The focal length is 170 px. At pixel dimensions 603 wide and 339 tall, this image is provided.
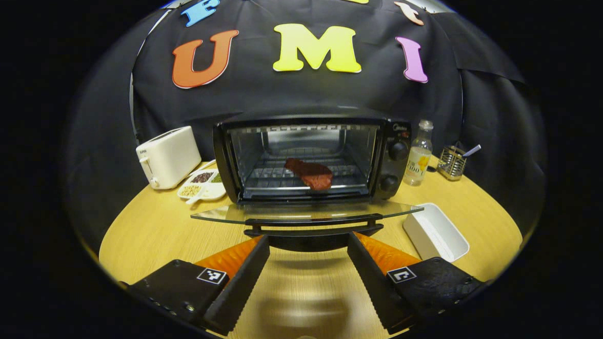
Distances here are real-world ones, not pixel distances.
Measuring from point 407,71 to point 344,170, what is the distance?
609 millimetres

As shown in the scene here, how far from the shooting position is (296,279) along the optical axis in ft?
0.556

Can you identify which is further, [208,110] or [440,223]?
[208,110]

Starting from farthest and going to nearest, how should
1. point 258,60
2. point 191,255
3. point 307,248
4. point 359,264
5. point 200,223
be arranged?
point 258,60 → point 200,223 → point 191,255 → point 307,248 → point 359,264

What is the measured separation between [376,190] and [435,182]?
0.250 metres

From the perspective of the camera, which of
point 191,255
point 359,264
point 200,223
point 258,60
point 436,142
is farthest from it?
point 436,142

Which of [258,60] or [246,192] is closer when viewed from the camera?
[246,192]

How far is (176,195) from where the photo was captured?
1.110 feet

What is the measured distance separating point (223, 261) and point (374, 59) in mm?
760

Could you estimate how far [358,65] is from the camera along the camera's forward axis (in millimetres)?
474

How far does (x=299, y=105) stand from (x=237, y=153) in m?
0.347

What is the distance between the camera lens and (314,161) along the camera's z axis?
0.394 metres

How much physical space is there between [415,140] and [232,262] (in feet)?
1.371

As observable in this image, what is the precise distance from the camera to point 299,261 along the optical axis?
198mm

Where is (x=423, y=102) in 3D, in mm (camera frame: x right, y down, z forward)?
(547, -347, 531)

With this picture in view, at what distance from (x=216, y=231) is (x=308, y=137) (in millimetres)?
371

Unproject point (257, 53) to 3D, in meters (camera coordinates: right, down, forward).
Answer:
(-0.166, -0.469, 0.426)

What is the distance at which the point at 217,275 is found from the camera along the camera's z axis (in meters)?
0.065

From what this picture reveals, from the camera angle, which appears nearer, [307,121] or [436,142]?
[307,121]

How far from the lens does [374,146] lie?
0.814 feet

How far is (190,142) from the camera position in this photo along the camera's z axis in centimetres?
44.6

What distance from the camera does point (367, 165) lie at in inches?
11.02

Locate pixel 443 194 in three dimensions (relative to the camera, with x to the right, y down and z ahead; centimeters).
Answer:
(36.1, 7.4, 29.5)
